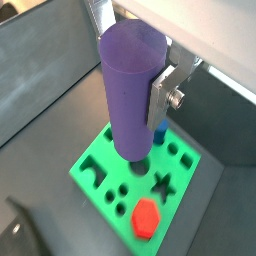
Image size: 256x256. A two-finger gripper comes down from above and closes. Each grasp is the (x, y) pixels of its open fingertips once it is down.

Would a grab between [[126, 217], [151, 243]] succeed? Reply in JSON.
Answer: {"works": true}

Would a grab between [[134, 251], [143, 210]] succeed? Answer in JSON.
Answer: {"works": false, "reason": "finger_hits_object"}

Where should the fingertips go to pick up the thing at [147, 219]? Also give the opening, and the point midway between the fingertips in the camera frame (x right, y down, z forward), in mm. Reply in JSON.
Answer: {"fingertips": [[130, 205], [159, 235]], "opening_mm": 68, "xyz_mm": [37, 135, 303]}

